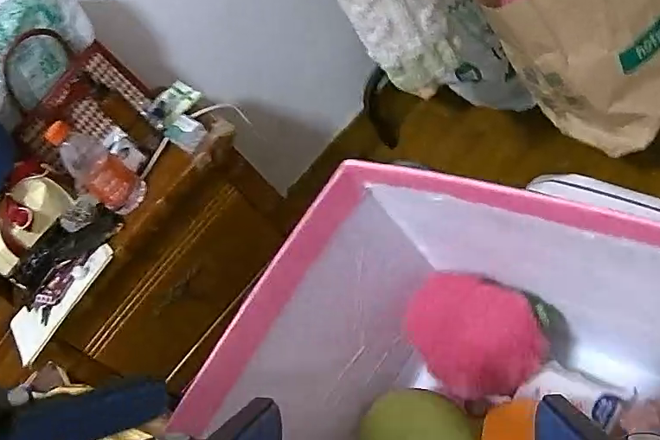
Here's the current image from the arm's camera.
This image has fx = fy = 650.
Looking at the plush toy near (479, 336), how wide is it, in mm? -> 55 millimetres or so.
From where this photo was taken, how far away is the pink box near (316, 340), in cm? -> About 24.0 centimetres from the camera.
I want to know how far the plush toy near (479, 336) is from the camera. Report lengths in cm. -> Close to 23.2 centimetres.
